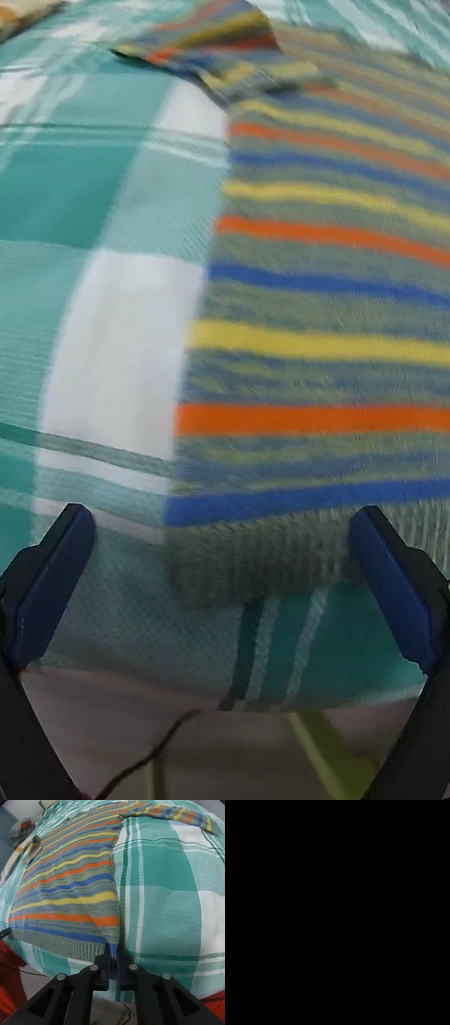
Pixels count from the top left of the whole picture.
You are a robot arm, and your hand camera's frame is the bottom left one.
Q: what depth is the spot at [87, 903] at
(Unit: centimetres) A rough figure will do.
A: 14
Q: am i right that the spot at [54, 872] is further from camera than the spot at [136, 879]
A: Yes.
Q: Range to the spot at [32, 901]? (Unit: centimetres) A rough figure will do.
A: 19
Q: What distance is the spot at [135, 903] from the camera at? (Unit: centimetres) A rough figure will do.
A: 12
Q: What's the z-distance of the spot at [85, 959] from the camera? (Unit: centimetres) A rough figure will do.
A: 13
